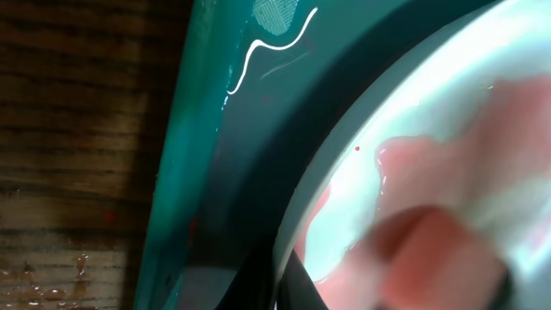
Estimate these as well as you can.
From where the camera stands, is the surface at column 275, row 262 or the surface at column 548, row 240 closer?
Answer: the surface at column 275, row 262
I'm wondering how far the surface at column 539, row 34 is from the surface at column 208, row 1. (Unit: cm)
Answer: 10.3 cm
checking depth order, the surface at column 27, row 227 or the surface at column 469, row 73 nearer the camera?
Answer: the surface at column 27, row 227
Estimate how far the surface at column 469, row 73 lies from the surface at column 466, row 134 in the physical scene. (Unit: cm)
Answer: 2.3 cm
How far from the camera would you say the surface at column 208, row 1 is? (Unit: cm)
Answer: 6.3 cm
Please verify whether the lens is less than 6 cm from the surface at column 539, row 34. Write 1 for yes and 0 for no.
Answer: 0
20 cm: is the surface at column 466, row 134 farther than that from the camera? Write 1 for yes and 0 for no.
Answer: 0
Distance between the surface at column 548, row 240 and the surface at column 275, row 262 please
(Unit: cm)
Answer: 14.8 cm
